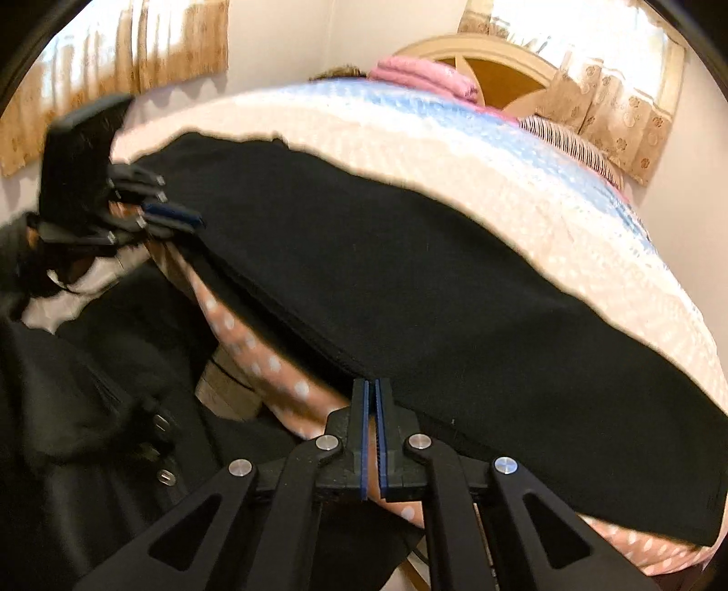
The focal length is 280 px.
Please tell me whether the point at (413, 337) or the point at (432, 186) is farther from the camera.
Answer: The point at (432, 186).
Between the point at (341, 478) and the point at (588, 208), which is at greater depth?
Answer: The point at (588, 208).
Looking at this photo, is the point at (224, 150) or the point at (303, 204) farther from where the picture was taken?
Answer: The point at (224, 150).
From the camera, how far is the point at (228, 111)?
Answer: 20.3 inches.
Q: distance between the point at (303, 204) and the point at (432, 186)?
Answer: 5.7 inches.
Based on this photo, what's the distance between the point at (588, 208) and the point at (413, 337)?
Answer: 22.8 inches.
